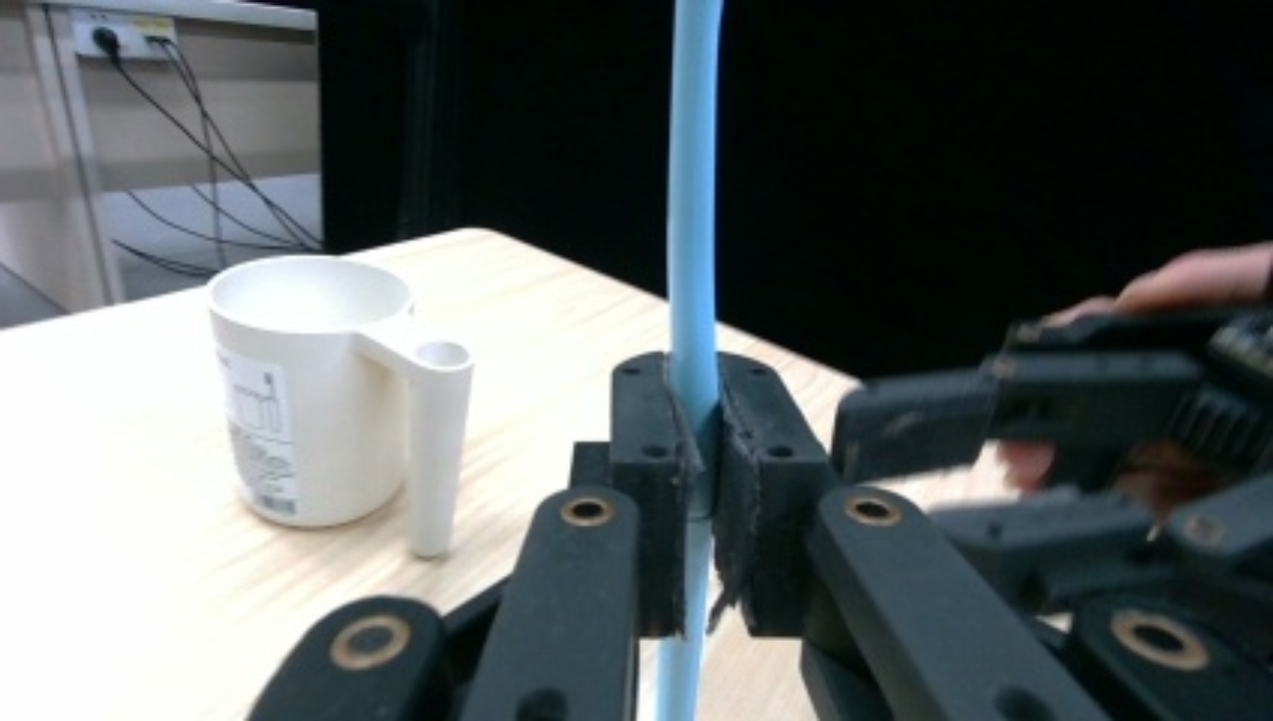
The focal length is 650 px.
What's the grasp width for the white mug? [inches]

3.6

Estimate how far from the lens the blue ribbed stick is. [inches]

3.5

